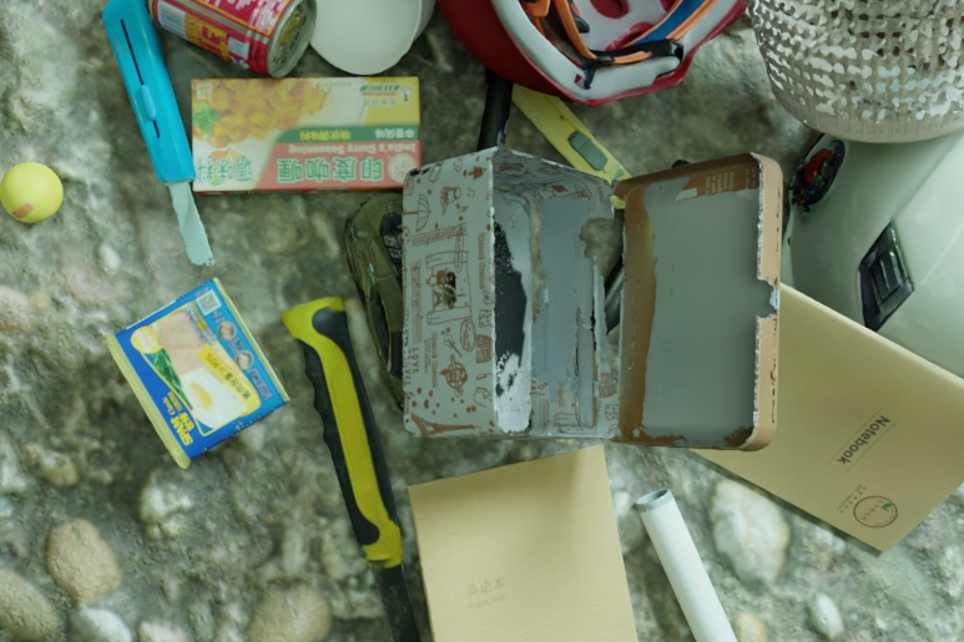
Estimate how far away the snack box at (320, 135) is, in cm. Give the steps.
Endpoints: (190, 138), (420, 133)
True span ≈ 15.7 cm
Apparent span = √((420 - 190)² + (138 - 133)²) = 230 px
Focal length ≈ 1140 px
Depth = focal length · true span / apparent span = 1140 · 15.7 / 230 = 77.8 cm
